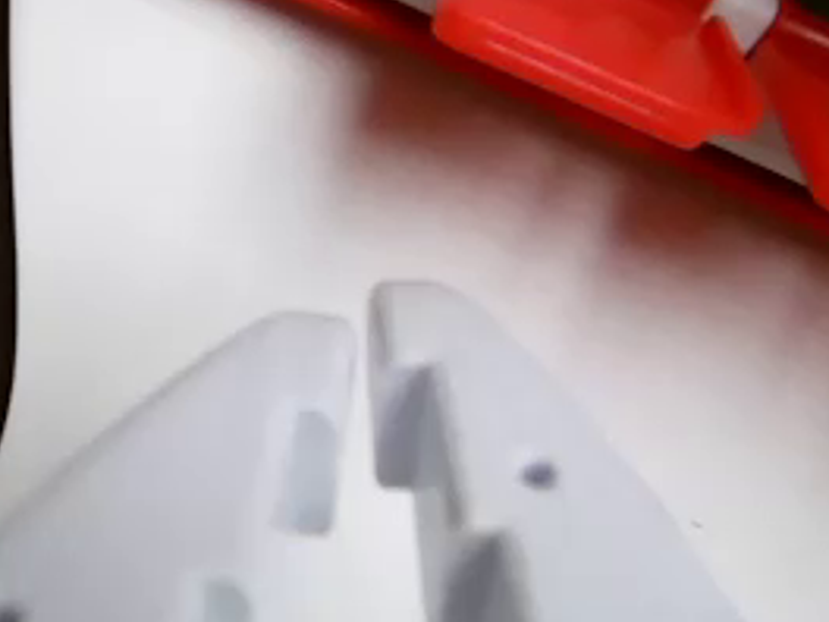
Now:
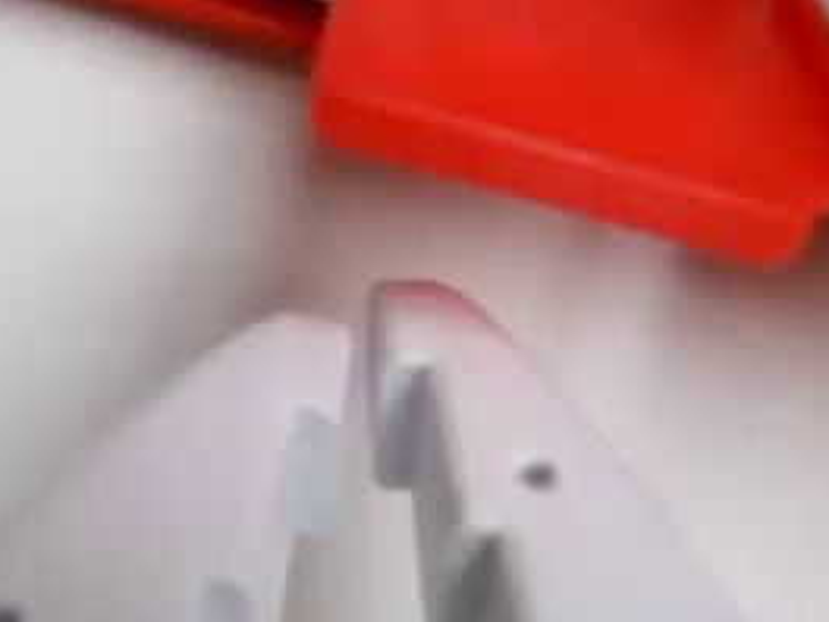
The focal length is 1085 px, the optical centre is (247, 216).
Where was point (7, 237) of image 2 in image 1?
[134, 144]
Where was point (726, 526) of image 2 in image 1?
[627, 417]
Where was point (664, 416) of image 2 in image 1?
[592, 334]
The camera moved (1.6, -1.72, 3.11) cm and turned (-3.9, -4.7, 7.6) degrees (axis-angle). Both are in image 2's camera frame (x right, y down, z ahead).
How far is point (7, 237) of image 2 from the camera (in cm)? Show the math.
Same point in image 1: (134, 144)
Lens distortion: small
Corrected for the turn = (134, 144) rotated by (3.9, 4.7, -7.6) degrees = (209, 80)
Disparity in x = 209 − 7 = 202 px
Pixels from centre = 209 − 247 = -38 px
Depth = (focal length × move right − pixels from centre × move ahead) ÷ disparity = (1085 × 1.6 − (-38) × 3.11) ÷ 202 = (1736 − (-118.18)) ÷ 202 = 1854.18 ÷ 202 = 9.2 cm
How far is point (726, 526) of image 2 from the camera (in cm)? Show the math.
Same point in image 1: (627, 417)
Lens distortion: small
Corrected for the turn = (627, 417) rotated by (3.9, 4.7, -7.6) degrees = (745, 288)
Disparity in y = 288 − 526 = -238 px
Pixels from centre = 288 − 216 = 72 px
Depth = (focal length × move down − pixels from centre × move ahead) ÷ disparity = (1085 × (-1.72) − 72 × 3.11) ÷ (-238) = (-1866.2 − 223.92) ÷ (-238) = -2090.12 ÷ (-238) = 8.8 cm
